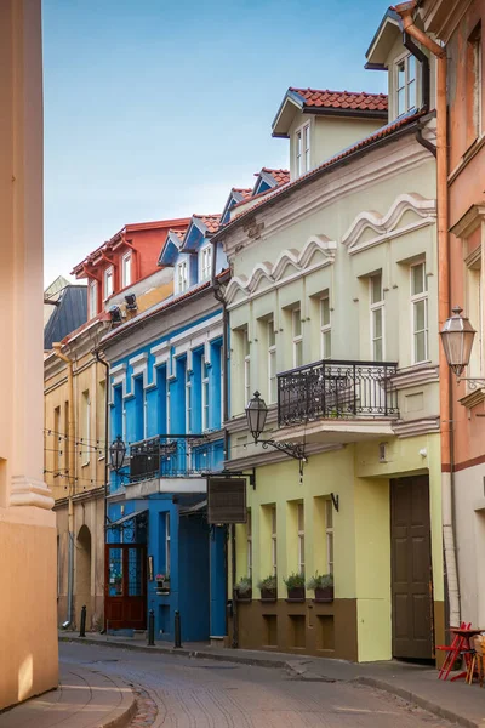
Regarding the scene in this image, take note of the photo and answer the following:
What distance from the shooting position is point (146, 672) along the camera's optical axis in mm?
23906

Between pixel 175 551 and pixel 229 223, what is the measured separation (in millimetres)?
8590

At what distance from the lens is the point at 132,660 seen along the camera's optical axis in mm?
28094

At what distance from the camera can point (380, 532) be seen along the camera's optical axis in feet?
83.6

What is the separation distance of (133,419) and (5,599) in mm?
24890

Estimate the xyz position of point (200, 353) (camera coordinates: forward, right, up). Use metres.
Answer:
(35.06, -0.98, 0.24)

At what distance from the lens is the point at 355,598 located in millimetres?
25188

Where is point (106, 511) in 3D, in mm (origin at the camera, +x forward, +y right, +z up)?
(41906, -3819, -4125)

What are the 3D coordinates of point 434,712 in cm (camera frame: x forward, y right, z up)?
(1611, 207, -375)

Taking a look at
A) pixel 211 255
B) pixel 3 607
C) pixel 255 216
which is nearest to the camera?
pixel 3 607

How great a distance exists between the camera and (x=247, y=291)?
31062 mm

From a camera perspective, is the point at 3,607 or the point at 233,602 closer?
the point at 3,607

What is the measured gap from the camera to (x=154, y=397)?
127 feet

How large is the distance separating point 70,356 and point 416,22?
1000 inches

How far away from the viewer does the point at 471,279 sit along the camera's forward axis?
68.4 ft

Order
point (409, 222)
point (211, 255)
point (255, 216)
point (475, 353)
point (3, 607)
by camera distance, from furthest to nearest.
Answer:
point (211, 255) > point (255, 216) > point (409, 222) > point (475, 353) > point (3, 607)

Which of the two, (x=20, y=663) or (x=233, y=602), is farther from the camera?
(x=233, y=602)

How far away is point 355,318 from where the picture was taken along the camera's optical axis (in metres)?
25.5

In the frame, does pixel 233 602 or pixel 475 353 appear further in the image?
pixel 233 602

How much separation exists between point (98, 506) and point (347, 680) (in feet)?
73.8

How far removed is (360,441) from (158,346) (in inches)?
550

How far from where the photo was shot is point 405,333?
2386 centimetres

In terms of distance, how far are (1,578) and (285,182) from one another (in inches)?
721
